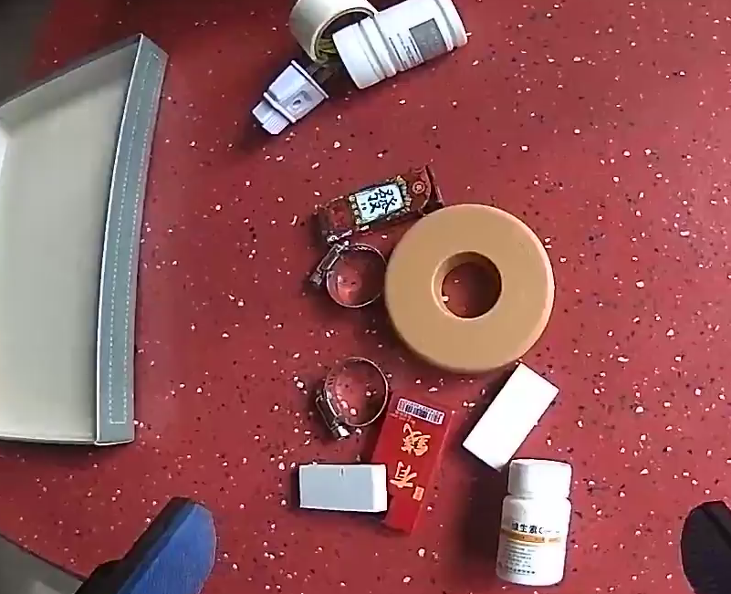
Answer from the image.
As seen in the photo, which lies farther from the camera: pixel (x=638, y=482) or pixel (x=568, y=58)?
=> Pixel (x=568, y=58)
Estimate the distance between the camera and pixel (x=181, y=62).
=> 39 cm
camera to pixel (x=627, y=541) distance pls
=> 24 cm
From this vantage point, how far off is pixel (x=195, y=171)?
=> 36 cm
Give the 3D distance separating pixel (x=144, y=454) and pixel (x=568, y=58).
=> 36 cm
